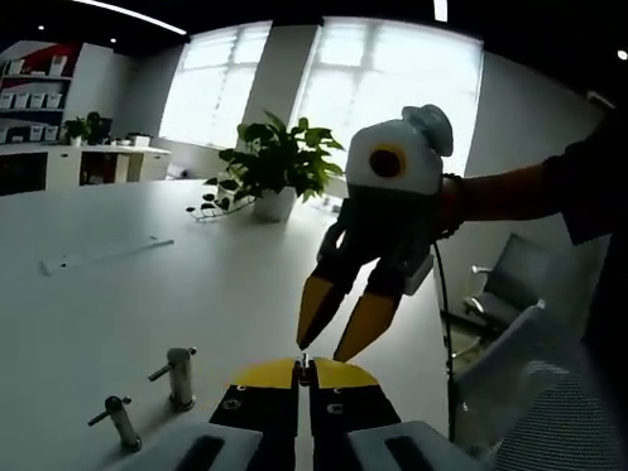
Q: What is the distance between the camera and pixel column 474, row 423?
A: 219 millimeters
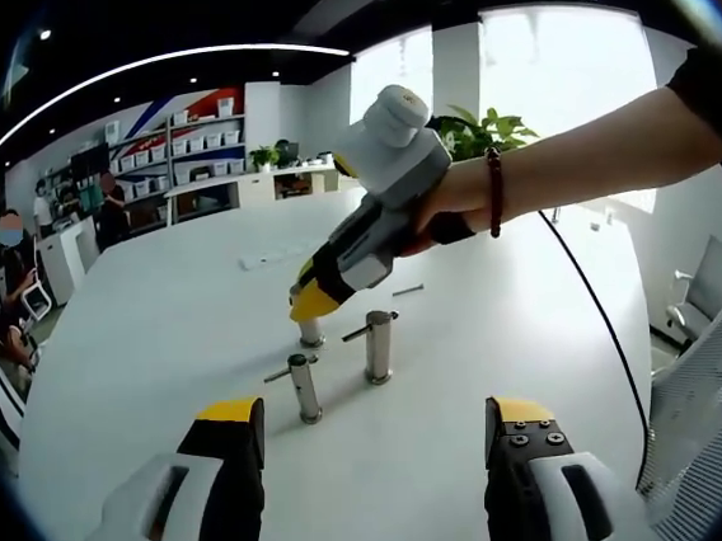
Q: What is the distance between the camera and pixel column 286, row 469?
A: 142 millimeters
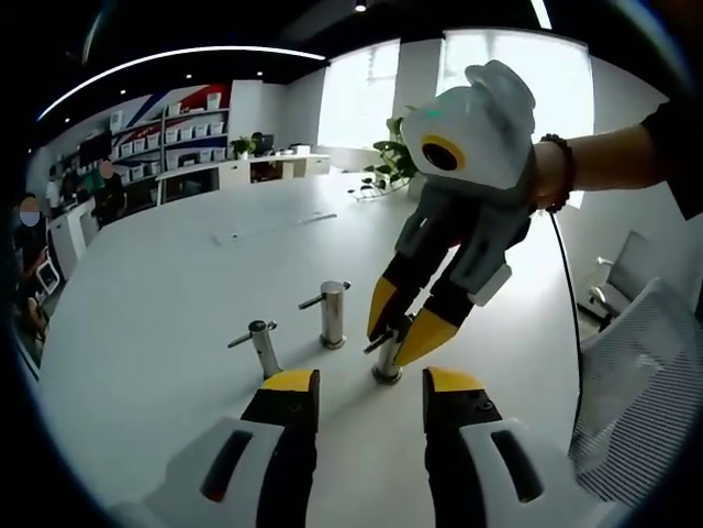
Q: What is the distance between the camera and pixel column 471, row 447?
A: 46 millimeters
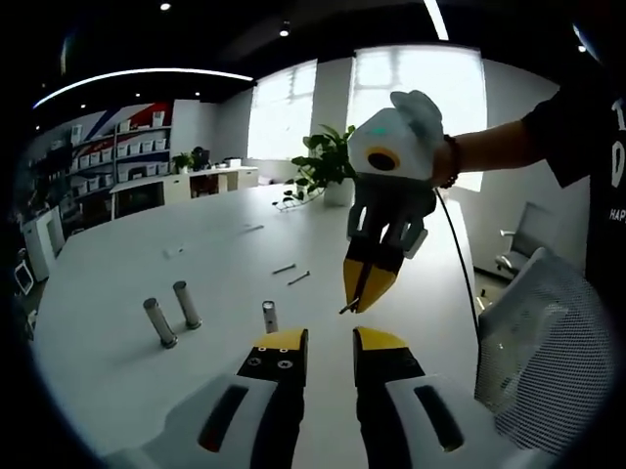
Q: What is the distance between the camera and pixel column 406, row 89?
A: 1944 millimeters
